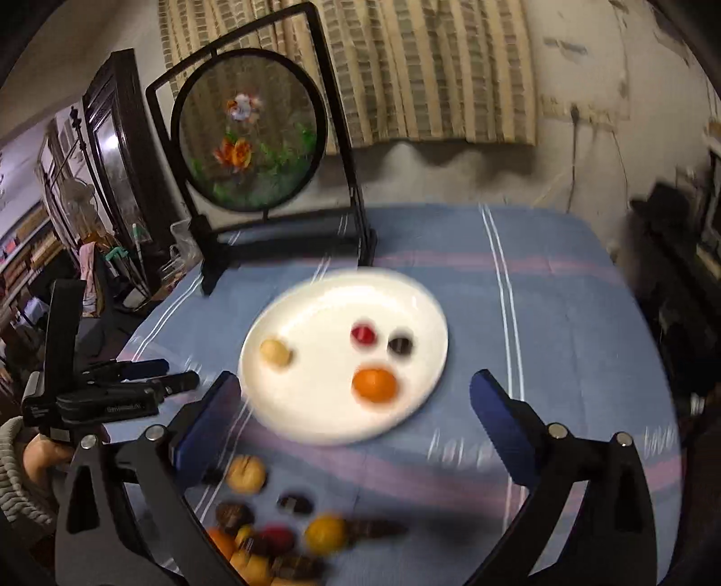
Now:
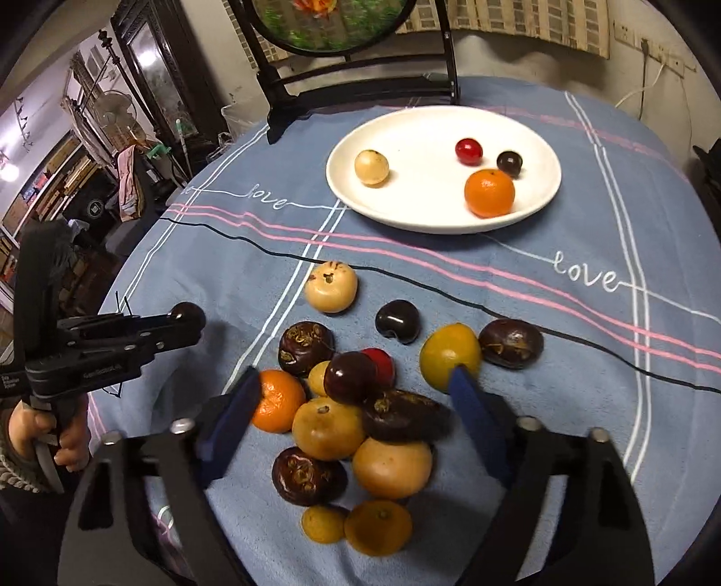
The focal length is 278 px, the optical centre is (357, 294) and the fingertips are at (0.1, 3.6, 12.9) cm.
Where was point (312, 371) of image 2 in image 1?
[239, 530]
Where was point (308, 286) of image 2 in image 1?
[229, 476]
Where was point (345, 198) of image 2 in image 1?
[253, 399]
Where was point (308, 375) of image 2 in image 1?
[236, 536]
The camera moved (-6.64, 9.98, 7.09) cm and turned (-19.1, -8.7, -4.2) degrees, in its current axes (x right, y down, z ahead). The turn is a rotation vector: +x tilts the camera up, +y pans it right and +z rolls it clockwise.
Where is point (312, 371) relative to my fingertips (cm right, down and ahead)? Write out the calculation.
In image 1: (239, 530)
Lens distortion: too large to triangulate
Estimated depth: about 18.0 cm
Right of the camera: about -3.0 cm
Down from the camera: about 5.2 cm
Offset = (right, down, depth) - fingertips = (-3.0, 5.2, 18.0) - (0.1, 3.6, 12.9) = (-3.1, 1.6, 5.1) cm
Between the fingers? no
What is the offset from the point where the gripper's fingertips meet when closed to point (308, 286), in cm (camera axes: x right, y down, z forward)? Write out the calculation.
In image 1: (229, 476)
Lens distortion: too large to triangulate
Estimated depth: about 21.2 cm
Right of the camera = (x - centre x) * depth / focal length = (308 - 357) * 21.2 / 278 = -3.7 cm
Down from the camera = (y - centre y) * depth / focal length = (286 - 294) * 21.2 / 278 = -0.6 cm
Offset = (right, down, depth) - fingertips = (-3.7, -0.6, 21.2) - (0.1, 3.6, 12.9) = (-3.8, -4.2, 8.3) cm
Between the fingers? no
